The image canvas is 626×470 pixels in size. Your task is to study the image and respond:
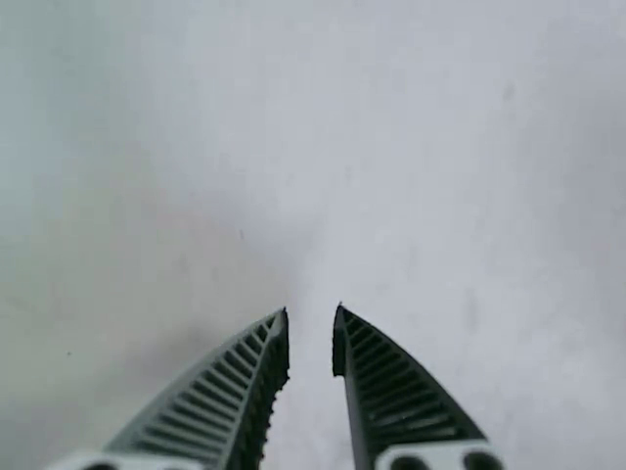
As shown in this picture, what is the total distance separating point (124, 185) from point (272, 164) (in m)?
0.050

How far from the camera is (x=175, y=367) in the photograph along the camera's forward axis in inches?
5.54

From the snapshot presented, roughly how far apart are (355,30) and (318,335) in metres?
0.109

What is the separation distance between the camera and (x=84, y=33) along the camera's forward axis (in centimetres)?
15.7

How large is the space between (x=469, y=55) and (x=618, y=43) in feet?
0.193

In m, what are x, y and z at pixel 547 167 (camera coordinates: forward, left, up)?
(0.159, -0.084, 0.025)

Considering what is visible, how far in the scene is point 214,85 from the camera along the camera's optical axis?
0.155 metres

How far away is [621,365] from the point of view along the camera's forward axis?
0.486 ft

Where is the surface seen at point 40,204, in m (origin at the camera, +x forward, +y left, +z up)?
(0.147, 0.090, 0.011)

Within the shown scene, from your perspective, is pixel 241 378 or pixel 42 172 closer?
pixel 241 378

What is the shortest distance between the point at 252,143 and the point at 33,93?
3.00 inches

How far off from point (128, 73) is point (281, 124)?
0.056 metres

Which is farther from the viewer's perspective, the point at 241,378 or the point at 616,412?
the point at 616,412

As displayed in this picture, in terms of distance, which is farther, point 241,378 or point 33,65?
point 33,65

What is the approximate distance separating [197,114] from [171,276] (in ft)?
0.185

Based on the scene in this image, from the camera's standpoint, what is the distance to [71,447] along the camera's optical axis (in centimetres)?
13.4

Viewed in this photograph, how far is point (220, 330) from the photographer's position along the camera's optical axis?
144 mm

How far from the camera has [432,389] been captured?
94 mm

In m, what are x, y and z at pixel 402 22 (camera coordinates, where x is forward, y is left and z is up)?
(0.163, -0.033, 0.079)

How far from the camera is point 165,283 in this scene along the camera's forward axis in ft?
0.478

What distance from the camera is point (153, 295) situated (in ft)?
0.475
